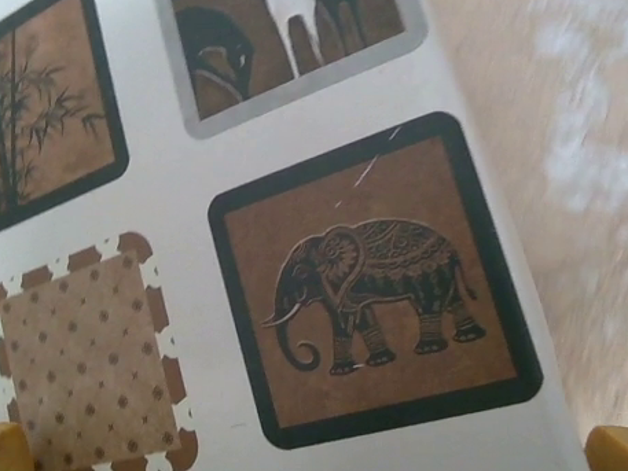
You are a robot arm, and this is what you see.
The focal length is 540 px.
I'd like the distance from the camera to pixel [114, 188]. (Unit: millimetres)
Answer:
roughly 91 mm
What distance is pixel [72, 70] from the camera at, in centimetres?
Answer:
roughly 9.7 cm
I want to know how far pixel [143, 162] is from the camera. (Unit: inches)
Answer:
roughly 3.5 in
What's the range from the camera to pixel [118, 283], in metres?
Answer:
roughly 0.090 m
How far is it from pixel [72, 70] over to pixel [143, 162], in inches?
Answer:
roughly 1.0 in
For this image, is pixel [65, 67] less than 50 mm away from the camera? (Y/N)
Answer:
N
